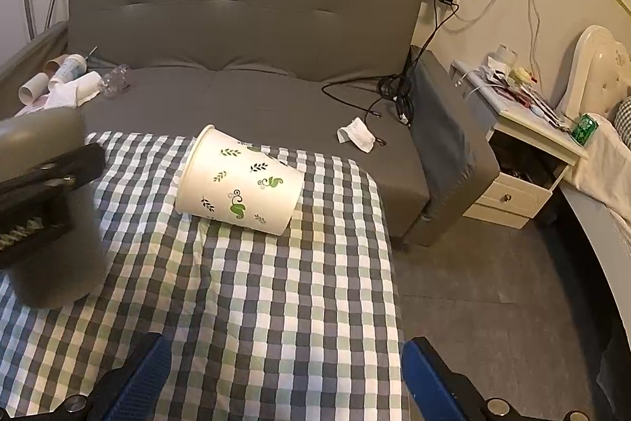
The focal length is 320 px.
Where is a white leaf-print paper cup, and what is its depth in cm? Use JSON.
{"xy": [233, 184], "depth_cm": 21.6}
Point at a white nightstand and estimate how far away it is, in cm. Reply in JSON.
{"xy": [522, 186], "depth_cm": 93.3}
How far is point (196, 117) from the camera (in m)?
0.70
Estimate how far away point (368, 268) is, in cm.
25.8
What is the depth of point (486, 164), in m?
0.56
